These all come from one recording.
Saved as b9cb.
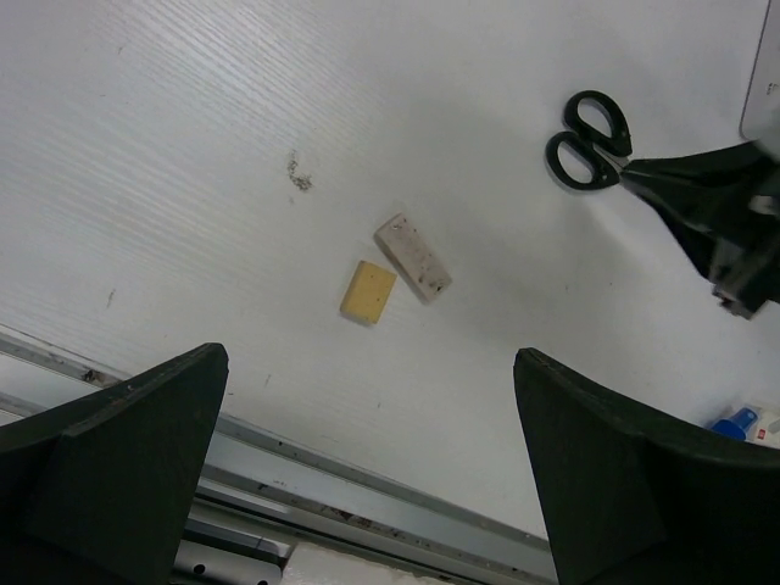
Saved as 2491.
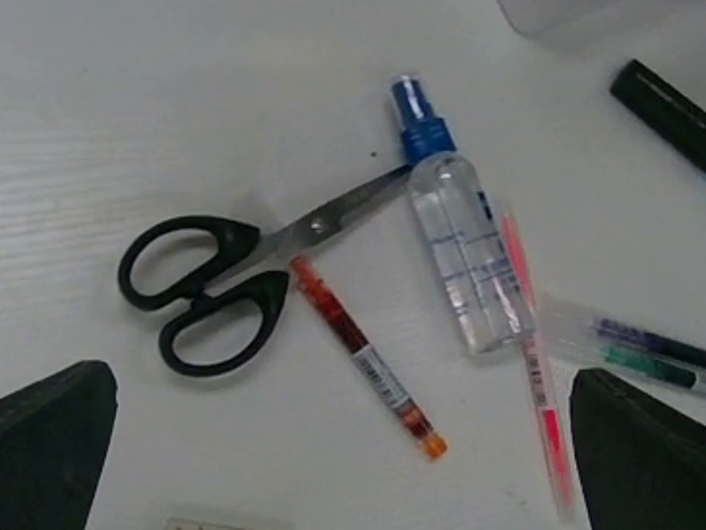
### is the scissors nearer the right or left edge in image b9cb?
Right

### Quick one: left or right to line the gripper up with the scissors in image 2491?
Left

